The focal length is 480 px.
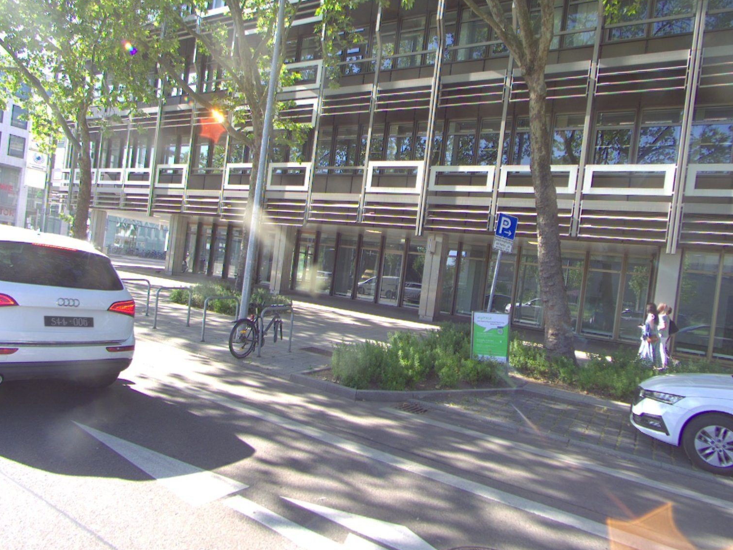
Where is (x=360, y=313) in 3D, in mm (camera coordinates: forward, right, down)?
(18397, -206, 1404)

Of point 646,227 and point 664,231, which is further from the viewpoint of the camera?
point 646,227

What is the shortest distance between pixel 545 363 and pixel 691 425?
370 centimetres

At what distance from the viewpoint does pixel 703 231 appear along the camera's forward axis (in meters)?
12.7

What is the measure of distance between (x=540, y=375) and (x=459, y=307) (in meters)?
11.6

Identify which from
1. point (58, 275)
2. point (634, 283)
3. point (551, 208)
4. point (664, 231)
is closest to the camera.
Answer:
point (58, 275)

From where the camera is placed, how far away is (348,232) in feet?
72.7

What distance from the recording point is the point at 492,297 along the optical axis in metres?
23.2

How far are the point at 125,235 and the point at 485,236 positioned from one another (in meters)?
72.3

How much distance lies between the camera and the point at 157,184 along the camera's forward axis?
24297 mm

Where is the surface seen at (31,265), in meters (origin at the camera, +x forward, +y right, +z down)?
(4.93, -3.42, -0.09)

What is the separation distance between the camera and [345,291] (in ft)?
87.3

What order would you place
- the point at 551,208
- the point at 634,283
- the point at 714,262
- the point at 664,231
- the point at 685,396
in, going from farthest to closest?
the point at 634,283 → the point at 714,262 → the point at 664,231 → the point at 551,208 → the point at 685,396

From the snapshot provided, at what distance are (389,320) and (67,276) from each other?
12.5m

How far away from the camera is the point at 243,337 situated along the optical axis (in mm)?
8382

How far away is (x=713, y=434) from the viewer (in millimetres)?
5464

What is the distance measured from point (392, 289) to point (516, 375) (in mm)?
14292

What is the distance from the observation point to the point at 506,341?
8.58 meters

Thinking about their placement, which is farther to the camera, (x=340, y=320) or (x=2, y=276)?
(x=340, y=320)

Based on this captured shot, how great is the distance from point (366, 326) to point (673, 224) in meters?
8.90

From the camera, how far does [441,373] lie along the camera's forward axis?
836cm

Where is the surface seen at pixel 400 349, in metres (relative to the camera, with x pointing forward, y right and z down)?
(8.36, 0.61, 1.25)

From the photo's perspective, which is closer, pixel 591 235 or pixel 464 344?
pixel 464 344
